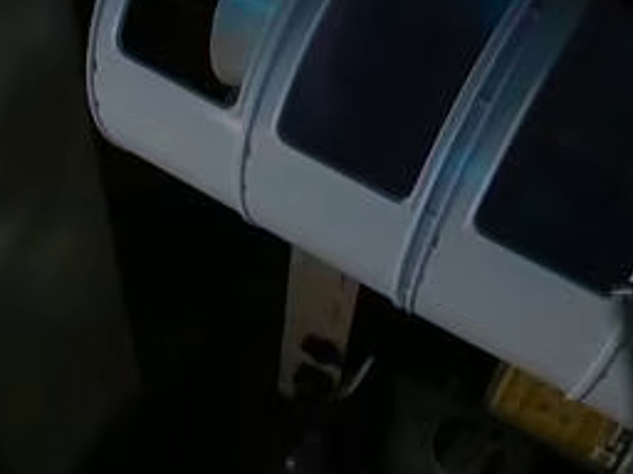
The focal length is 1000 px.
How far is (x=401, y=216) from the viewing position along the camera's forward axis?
1.572 feet

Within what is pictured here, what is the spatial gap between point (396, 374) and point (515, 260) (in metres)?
0.405

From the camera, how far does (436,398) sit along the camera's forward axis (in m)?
0.833

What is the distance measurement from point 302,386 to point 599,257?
32.70 inches

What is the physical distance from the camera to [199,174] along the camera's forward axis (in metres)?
0.540

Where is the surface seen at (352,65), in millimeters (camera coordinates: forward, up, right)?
(496, 90, 19)

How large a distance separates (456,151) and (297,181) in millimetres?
85

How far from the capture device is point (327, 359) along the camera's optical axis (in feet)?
3.852

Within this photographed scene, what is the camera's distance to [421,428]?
2.685 feet

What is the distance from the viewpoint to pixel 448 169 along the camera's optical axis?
46.0 cm

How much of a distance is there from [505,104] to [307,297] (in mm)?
671

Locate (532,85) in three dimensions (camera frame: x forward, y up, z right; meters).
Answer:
(0.441, 0.071, 0.100)

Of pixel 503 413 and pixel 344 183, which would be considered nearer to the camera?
pixel 344 183

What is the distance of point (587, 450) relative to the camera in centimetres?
80.3

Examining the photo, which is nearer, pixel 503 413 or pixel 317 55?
pixel 317 55

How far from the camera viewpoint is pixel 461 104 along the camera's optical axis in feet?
1.478

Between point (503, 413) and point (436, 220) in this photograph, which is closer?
point (436, 220)

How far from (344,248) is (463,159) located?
90 mm

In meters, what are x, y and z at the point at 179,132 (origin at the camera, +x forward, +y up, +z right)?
(0.527, 0.058, -0.073)

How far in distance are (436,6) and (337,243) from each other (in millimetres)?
142

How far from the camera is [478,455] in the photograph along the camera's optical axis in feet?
2.650
